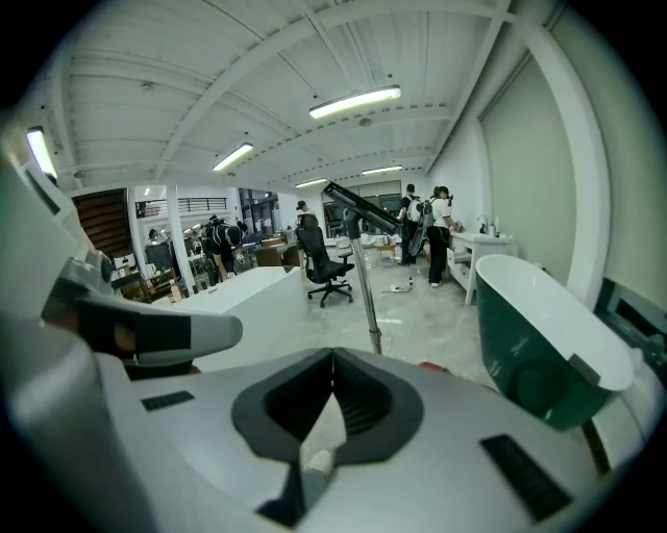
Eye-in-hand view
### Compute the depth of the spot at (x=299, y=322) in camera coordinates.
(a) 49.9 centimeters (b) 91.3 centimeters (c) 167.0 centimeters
c

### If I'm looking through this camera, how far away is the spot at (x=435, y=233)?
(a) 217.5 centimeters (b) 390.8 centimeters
a

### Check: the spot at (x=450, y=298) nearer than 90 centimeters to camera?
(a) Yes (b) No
b

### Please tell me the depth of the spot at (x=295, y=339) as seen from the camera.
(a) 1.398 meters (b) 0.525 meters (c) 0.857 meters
a

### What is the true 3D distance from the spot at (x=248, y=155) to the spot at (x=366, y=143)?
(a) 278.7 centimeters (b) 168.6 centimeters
a

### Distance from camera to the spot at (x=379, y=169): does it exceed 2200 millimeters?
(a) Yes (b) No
a

